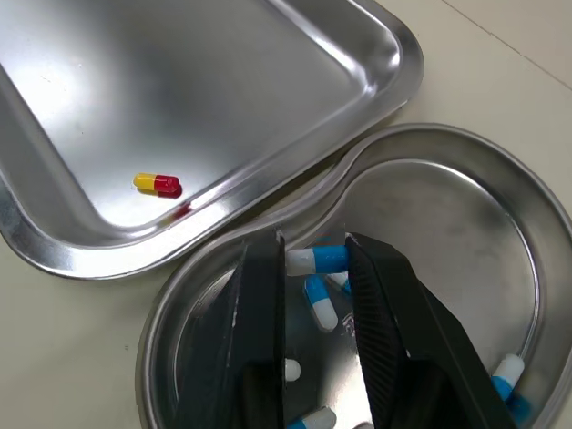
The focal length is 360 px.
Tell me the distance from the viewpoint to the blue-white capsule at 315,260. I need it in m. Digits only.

0.097

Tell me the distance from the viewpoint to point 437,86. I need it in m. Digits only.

0.205

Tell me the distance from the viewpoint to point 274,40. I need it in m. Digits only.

0.221

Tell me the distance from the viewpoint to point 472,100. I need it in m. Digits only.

0.201

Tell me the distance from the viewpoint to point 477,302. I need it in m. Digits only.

0.151

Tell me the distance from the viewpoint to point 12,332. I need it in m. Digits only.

0.137

